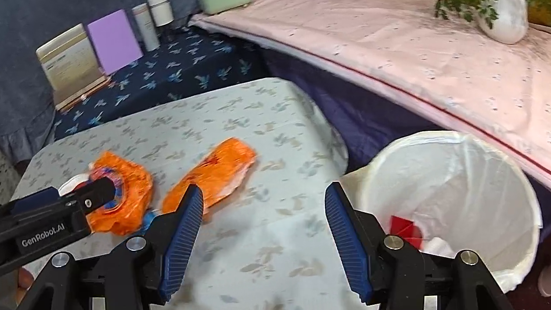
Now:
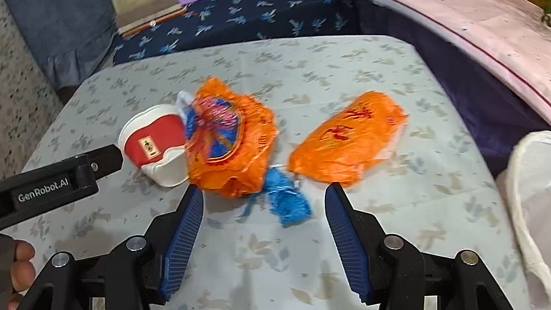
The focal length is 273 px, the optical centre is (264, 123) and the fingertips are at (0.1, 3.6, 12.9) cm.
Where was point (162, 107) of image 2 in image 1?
[79, 177]
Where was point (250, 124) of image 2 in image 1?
[131, 182]
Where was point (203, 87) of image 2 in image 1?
[98, 160]
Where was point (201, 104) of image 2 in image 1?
[94, 173]
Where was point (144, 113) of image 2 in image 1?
[68, 182]
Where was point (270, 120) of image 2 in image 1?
[144, 177]
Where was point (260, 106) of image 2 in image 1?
[136, 168]
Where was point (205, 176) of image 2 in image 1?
[99, 222]
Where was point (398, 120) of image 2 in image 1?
[244, 160]
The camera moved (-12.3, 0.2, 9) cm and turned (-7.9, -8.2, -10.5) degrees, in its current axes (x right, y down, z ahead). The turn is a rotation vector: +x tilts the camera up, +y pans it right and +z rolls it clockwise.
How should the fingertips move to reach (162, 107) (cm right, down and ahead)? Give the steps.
Same point in image 1: (79, 177)
Lens distortion: too large to triangulate
Depth ≈ 30.6 cm
Right of the camera ≈ -12.0 cm
Down from the camera ≈ -1.8 cm
From the fingertips = (right, down, depth) − fingertips = (-12.0, -1.8, 30.6) − (0.1, 3.6, 12.9) = (-12.1, -5.4, 17.7) cm
Between the fingers? no
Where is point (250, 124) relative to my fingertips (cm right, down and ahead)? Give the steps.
Same point in image 1: (131, 182)
Lens distortion: too large to triangulate
Depth ≈ 26.5 cm
Right of the camera = (x − centre x) × depth / focal length = (250 − 264) × 26.5 / 273 = -1.4 cm
Down from the camera = (y − centre y) × depth / focal length = (124 − 123) × 26.5 / 273 = 0.1 cm
From the fingertips = (right, down, depth) − fingertips = (-1.4, 0.1, 26.5) − (0.1, 3.6, 12.9) = (-1.5, -3.5, 13.6) cm
Between the fingers? no
